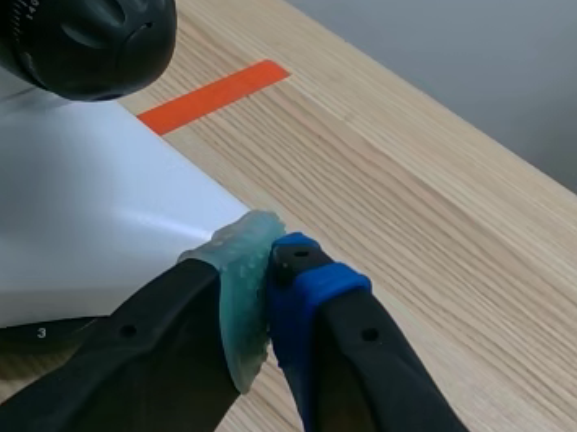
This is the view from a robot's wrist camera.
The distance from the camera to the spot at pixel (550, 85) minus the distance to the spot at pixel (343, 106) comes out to 32 in.
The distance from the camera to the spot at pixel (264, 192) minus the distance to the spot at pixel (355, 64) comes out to -4 in.
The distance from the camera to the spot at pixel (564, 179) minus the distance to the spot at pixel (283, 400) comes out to 43 in.
